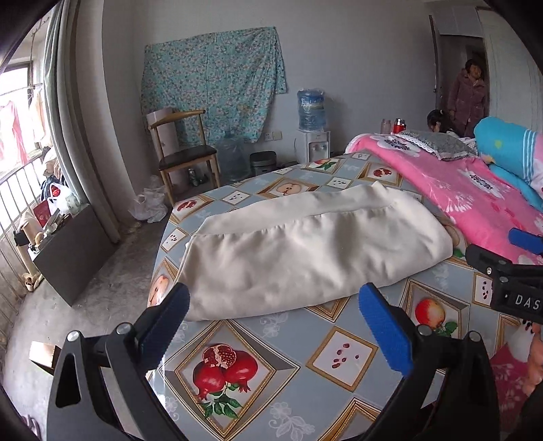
1. Estimate how far the cream garment at pixel (305, 247) lies from point (174, 201) in the physical scene. In cm, please. No need to be exact. Tell me briefly.
About 113 cm.
2. What's the depth to the fruit-patterned cloth at pixel (288, 366)? In cm, please. No need to be exact. Tell me briefly.
Close to 19 cm.
3. How far would I have to move to get from the fruit-patterned cloth at pixel (288, 366) to point (330, 169) in a straight line? In cm, please. No need to be exact. Tell me briefly.
Roughly 54 cm in a straight line.
4. Is the cream garment at pixel (305, 247) in front of point (342, 367), as seen from the camera? Reply YES or NO.
NO
